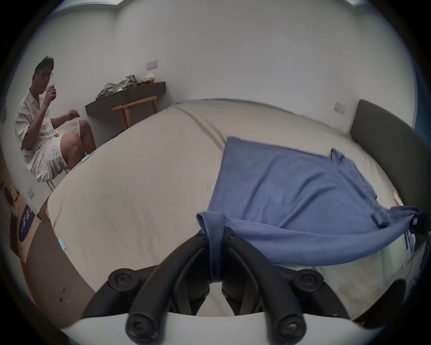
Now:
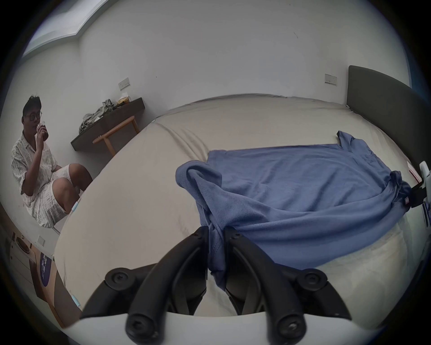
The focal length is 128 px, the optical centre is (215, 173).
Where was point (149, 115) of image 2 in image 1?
[169, 100]
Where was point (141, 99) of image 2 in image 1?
[164, 83]
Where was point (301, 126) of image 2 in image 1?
[302, 138]
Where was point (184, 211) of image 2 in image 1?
[206, 170]
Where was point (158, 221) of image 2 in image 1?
[183, 174]
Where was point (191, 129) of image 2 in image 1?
[211, 119]
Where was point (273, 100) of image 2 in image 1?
[283, 114]
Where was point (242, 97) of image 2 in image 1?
[257, 105]
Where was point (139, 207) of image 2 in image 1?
[164, 163]
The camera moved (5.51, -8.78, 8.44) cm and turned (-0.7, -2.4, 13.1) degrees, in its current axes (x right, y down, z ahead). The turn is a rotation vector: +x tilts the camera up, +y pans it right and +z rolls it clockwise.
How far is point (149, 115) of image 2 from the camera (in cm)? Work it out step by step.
Match in image 1: (169, 100)
Lens distortion: too large to triangulate
Estimated depth ≈ 124.9 cm
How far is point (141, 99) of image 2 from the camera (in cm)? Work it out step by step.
Match in image 1: (164, 83)
Lens distortion: too large to triangulate
Estimated depth ≈ 109.4 cm
